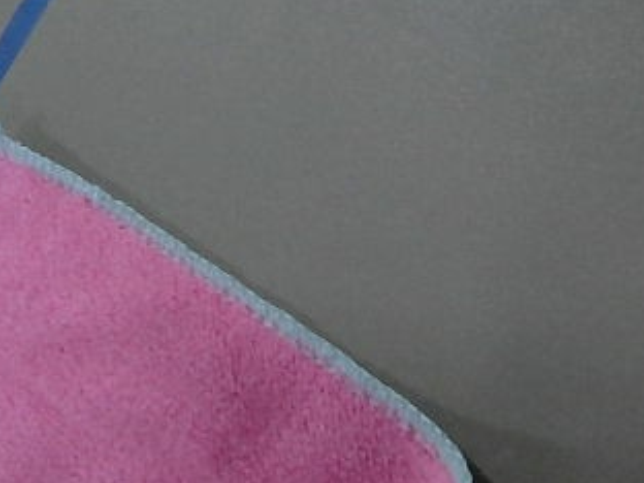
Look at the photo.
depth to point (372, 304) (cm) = 22.7
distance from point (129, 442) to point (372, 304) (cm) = 7.4
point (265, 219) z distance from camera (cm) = 24.3
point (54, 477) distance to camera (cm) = 25.6
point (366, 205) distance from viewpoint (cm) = 23.1
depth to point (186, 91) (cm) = 26.0
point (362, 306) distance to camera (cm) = 22.8
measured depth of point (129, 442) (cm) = 24.6
